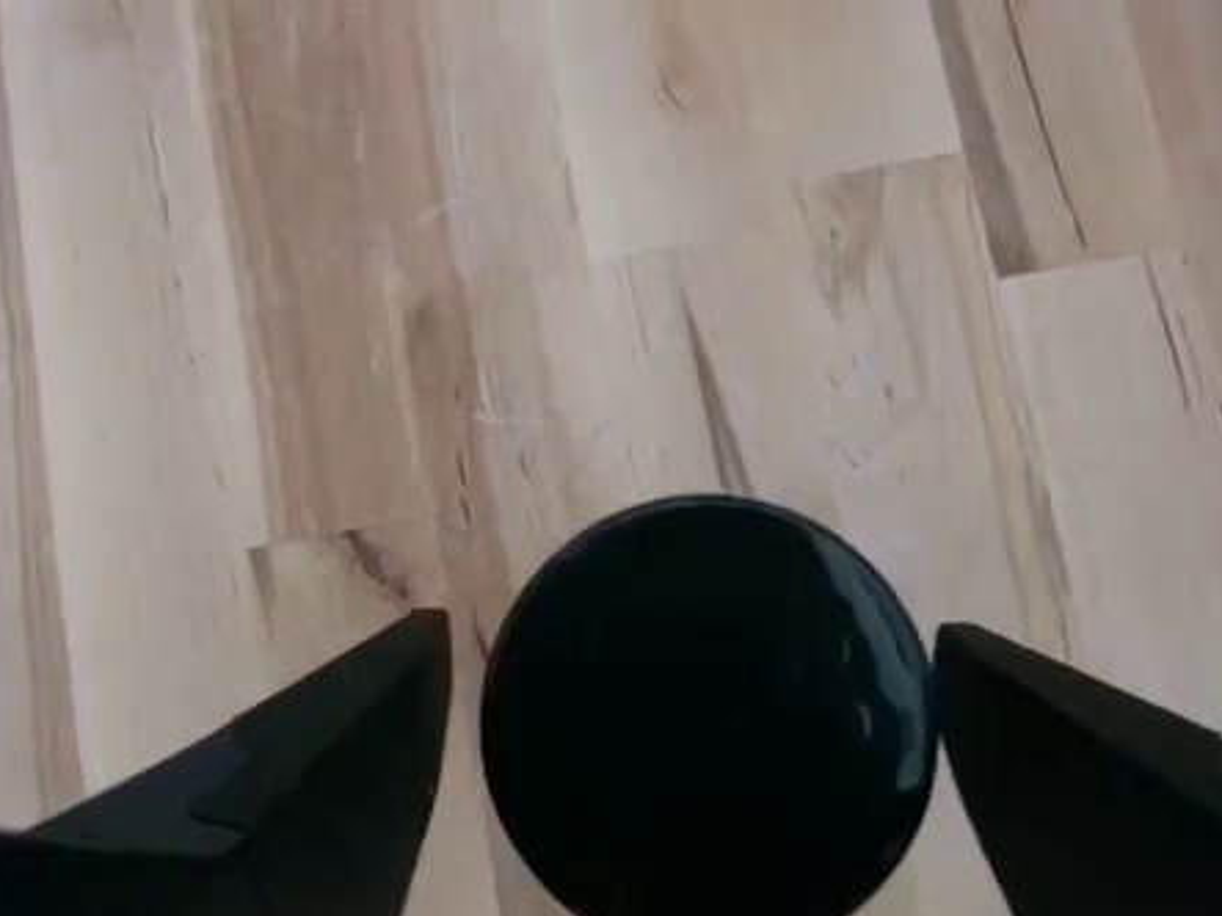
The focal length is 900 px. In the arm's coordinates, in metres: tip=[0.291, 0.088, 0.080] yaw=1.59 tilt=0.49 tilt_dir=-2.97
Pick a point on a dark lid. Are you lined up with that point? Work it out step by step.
Dark lid: at (707, 724)
Spot straight below the gripper: (698, 655)
Error right in the image ≈ 0.001 m
Error up in the image ≈ -0.005 m
Image right, in the arm's axes = (cos(yaw), sin(yaw)) = (cos(1.59), sin(1.59)) = (-0.019, 1.000)
Image up, in the arm's axes = (-sin(yaw), cos(yaw)) = (-1.000, -0.019)
Move = error right × image right + error up × image up = 0.001 × (-0.019, 1.000) + (-0.005) × (-1.000, -0.019) = (0.005, 0.001) m
Goal = tip + move = (0.291, 0.088) + (0.005, 0.001) = (0.296, 0.089) m
Distance to move = √(0.005² + 0.001²) = 0.005 m
Lined up (within 0.02 m)? 0.005 < 0.02, so yes
